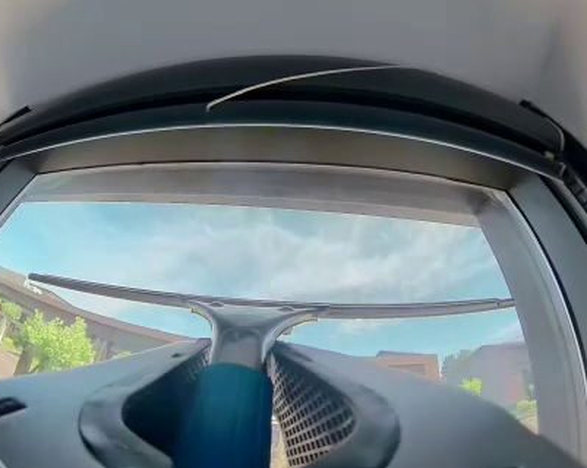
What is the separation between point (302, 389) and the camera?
7.8 cm

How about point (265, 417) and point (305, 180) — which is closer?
point (265, 417)

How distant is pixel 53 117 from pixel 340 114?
0.301 metres

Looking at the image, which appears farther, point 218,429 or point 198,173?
point 198,173

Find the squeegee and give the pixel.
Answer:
(258, 303)

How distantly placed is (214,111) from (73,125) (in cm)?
16.0

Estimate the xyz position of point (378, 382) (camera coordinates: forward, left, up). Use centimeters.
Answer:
(6.8, -3.1, -5.0)

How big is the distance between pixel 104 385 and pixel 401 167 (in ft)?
0.981

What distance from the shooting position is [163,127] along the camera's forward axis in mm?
150

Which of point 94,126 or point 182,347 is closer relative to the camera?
point 182,347

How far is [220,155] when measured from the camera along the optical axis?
0.238m

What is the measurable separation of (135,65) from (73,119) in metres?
0.100

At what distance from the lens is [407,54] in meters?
0.192

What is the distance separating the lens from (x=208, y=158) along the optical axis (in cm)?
24.1

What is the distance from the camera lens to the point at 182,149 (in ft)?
0.753

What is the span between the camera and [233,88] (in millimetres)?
156

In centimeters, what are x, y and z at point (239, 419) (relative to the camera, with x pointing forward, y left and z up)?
(6.9, 1.7, -7.1)

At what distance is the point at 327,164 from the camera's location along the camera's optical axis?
25.1 cm
